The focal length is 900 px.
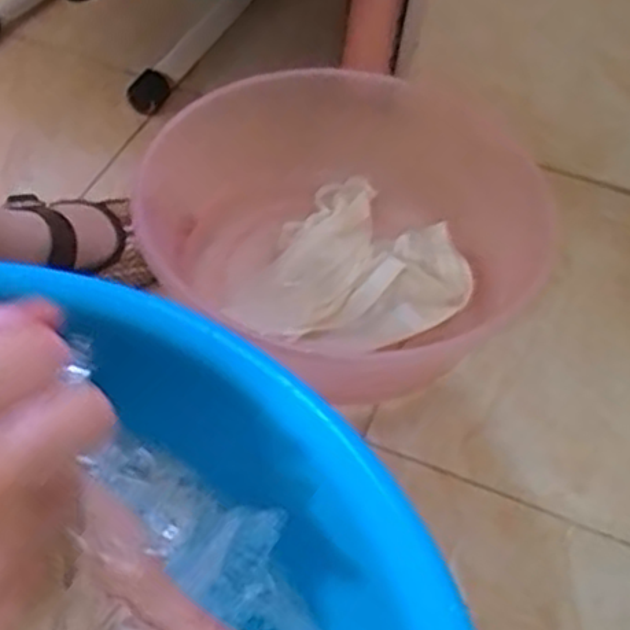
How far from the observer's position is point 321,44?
33.77 inches

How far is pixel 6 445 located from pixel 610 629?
44.6 centimetres

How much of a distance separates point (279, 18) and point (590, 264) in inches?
14.65

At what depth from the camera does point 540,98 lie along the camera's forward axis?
0.753m

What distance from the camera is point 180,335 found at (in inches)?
18.01

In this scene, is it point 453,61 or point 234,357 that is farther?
point 453,61

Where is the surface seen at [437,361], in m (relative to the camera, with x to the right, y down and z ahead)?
(0.085, 0.033, 0.641)

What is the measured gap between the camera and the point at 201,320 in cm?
46.3

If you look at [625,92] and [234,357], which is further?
[625,92]

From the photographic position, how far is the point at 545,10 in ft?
2.348

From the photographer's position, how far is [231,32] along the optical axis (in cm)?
88.7

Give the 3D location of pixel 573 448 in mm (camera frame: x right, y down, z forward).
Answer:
(179, 92, 639)

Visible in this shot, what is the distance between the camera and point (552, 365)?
27.41 inches

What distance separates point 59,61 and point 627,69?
0.532 meters

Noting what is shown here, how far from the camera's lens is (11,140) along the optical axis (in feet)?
2.583

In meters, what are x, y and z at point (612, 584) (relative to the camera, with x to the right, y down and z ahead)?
(0.186, 0.168, 0.577)

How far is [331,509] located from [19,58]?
64.8 centimetres

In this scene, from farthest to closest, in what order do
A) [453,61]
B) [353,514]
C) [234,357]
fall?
[453,61] > [234,357] > [353,514]

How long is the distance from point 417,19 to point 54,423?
60.9cm

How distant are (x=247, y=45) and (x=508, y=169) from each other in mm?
314

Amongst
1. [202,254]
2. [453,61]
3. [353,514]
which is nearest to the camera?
[353,514]

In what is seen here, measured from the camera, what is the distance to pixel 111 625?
0.927ft
